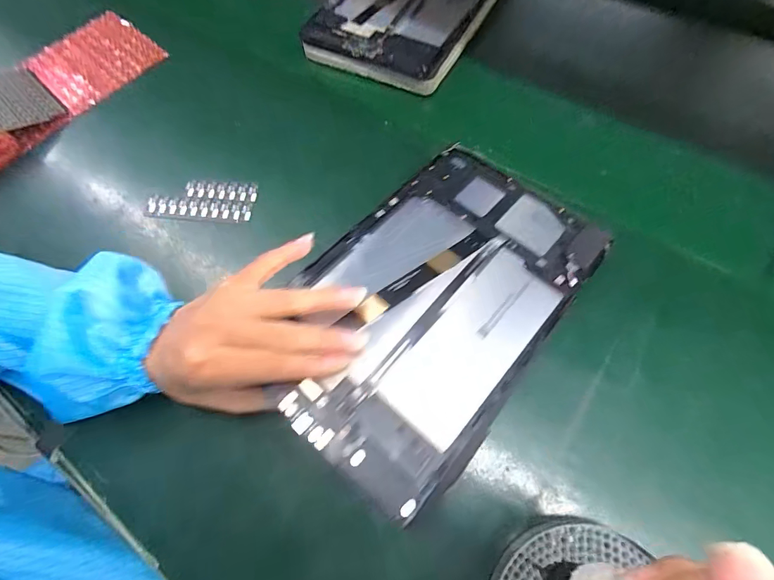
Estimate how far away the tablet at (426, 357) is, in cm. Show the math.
Edge pixels: (512, 176), (326, 460)
Actual size: about 22.7 cm
Apparent size = sqrt((512 - 326)^2 + (460 - 176)^2) = 339 px
Focal length: about 400 px
Distance = focal length * actual size / apparent size = 400 * 22.7 / 339 = 26.8 cm
